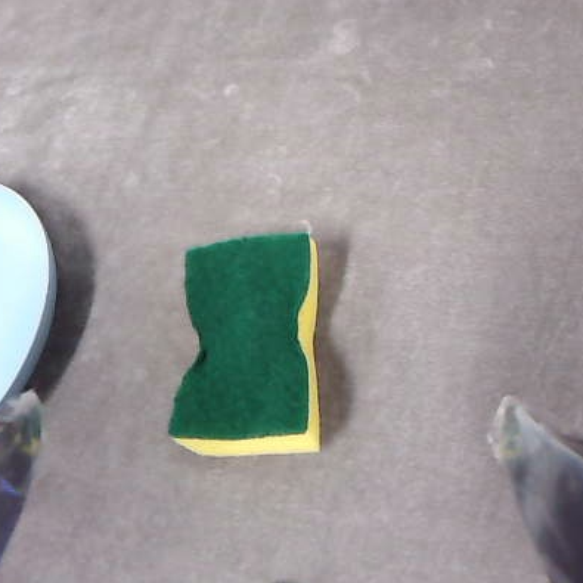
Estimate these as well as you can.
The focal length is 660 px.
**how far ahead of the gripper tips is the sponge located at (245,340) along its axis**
Approx. 16.0cm.

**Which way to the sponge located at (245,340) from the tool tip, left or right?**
Left, judging by the image.

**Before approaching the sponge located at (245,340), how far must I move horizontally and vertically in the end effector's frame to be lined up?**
It's 1.3cm left and 6.0cm down.

